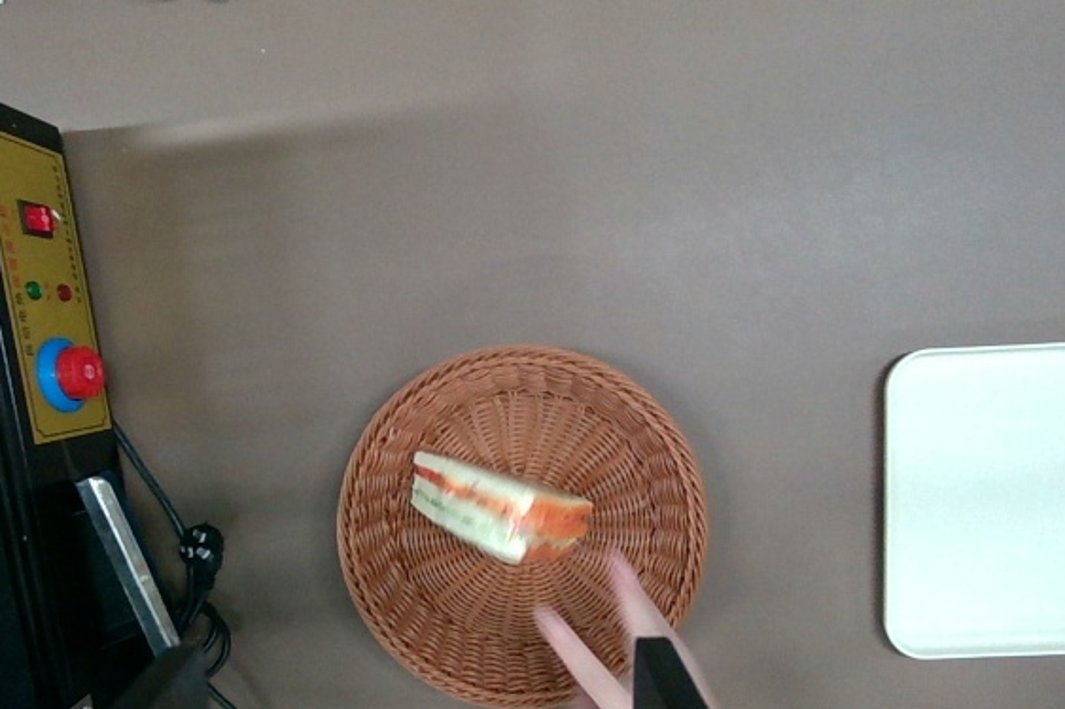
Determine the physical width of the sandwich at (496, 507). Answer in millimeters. 58 mm
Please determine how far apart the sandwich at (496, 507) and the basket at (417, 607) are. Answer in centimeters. 13.6 cm
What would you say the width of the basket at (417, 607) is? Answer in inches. 11.4 in
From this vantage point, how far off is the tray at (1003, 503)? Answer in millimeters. 613 mm
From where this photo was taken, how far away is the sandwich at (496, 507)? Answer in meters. 0.546 m
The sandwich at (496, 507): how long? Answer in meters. 0.140 m
